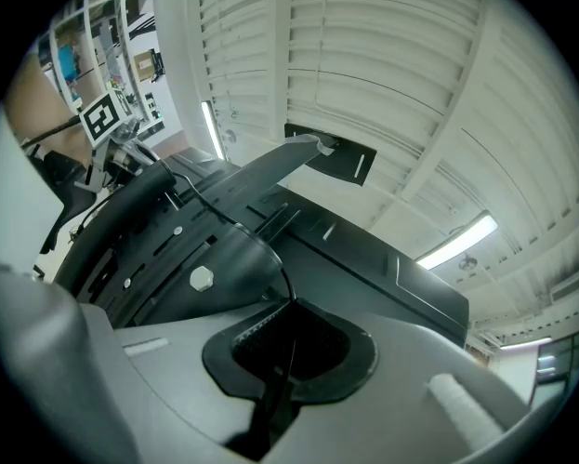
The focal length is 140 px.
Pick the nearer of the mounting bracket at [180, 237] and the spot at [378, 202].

the mounting bracket at [180, 237]

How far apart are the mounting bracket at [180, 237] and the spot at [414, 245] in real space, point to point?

194.8 cm

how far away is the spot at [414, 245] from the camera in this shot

128.0 cm

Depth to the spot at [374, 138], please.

98.5 cm

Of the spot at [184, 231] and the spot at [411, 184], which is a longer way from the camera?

the spot at [411, 184]

